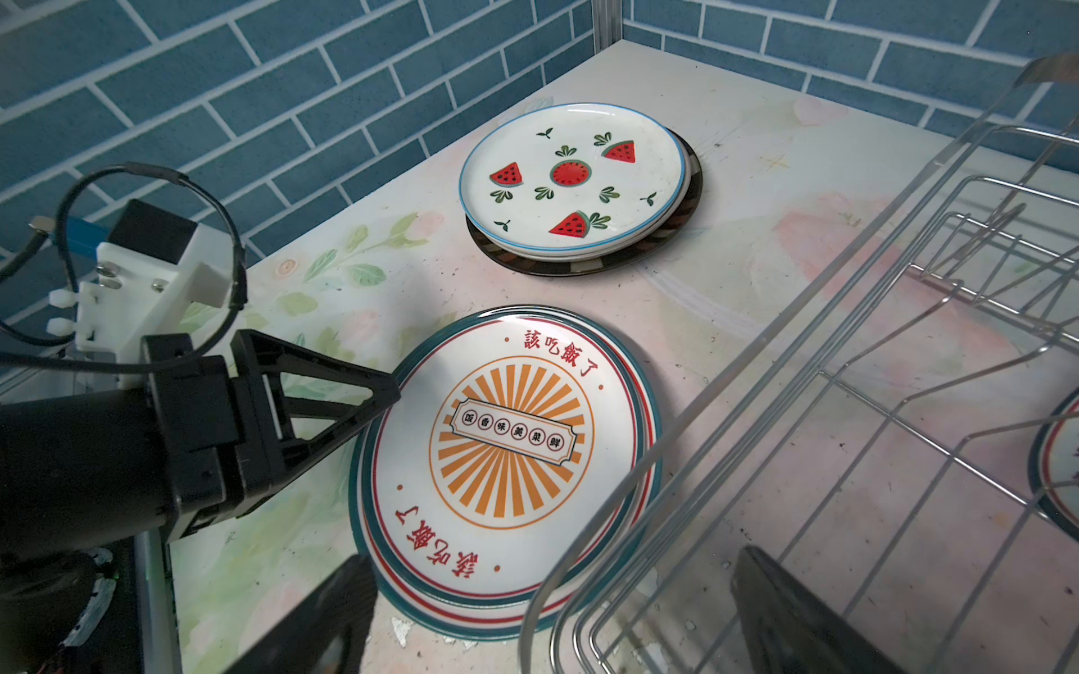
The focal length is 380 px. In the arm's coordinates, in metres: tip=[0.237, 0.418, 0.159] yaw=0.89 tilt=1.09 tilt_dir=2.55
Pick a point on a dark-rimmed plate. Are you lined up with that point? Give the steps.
Dark-rimmed plate: pixel (583, 268)
Spot straight below the gripper: (589, 608)
Gap right in the image ≈ 0.013 m
Gap up in the image ≈ 0.219 m
Image right, in the arm's axes = (cos(yaw), sin(yaw)) = (cos(0.89), sin(0.89)) = (0.629, 0.777)
Image up, in the arm's axes = (-sin(yaw), cos(yaw)) = (-0.777, 0.629)
Move = gap right × image right + gap up × image up = 0.013 × (0.629, 0.777) + 0.219 × (-0.777, 0.629) = (-0.162, 0.148) m
New position = tip + move = (0.237, 0.418) + (-0.162, 0.148) = (0.075, 0.566) m
Distance to move = √((-0.162)² + 0.148²) = 0.219 m
Lined up (within 0.02 m)? 0.219 ≥ 0.02, so no
